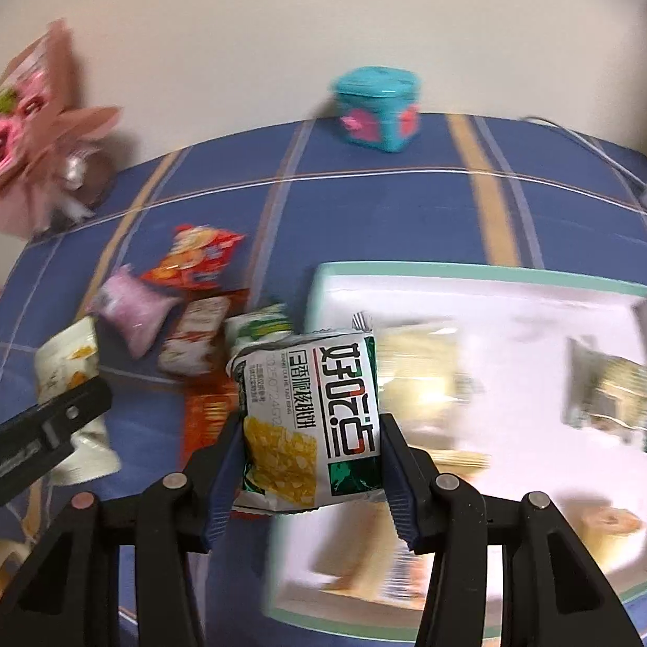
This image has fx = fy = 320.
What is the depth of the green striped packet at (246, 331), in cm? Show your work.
Real span ≈ 4.5 cm
Edges: (225, 340), (287, 315)
Span in pixels = √((287 - 225)² + (340 - 315)²) = 67 px
Distance = focal length · real span / span in pixels = 320 · 4.5 / 67 = 21.5 cm
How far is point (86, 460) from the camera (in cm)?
12.4
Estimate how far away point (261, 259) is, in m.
0.275
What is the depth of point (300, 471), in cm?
10.3
